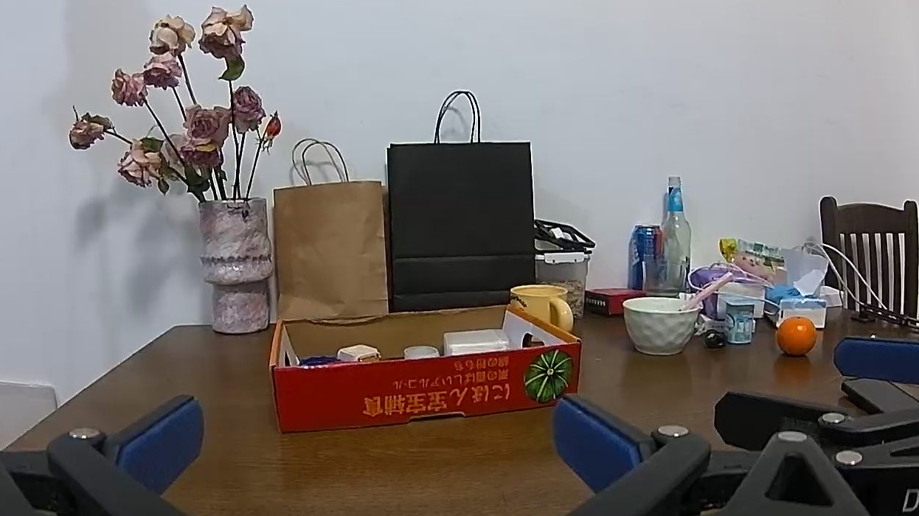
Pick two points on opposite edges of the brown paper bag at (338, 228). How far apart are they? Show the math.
True span ~ 20.6 cm
Endpoints: (273, 231), (383, 226)
Span in the image = sqrt((383 - 273)**2 + (231 - 226)**2) = 110 px
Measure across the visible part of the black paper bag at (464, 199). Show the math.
True span ~ 25.1 cm
Endpoints: (388, 202), (532, 198)
Span in the image = sqrt((532 - 388)**2 + (202 - 198)**2) = 144 px
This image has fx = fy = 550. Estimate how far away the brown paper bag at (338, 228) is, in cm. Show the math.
Distance from the camera = focal length * true span / span in the image = 550 * 20.6 / 110 = 103.0 cm
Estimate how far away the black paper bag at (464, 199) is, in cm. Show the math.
Distance from the camera = focal length * true span / span in the image = 550 * 25.1 / 144 = 95.9 cm
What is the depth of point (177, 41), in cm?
79.3
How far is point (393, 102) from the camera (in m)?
1.016
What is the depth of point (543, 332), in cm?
64.8
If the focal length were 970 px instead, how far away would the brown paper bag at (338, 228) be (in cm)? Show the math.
Distance from the camera = focal length * true span / span in the image = 970 * 20.6 / 110 = 181.7 cm
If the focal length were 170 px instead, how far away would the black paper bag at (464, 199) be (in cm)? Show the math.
Distance from the camera = focal length * true span / span in the image = 170 * 25.1 / 144 = 29.6 cm
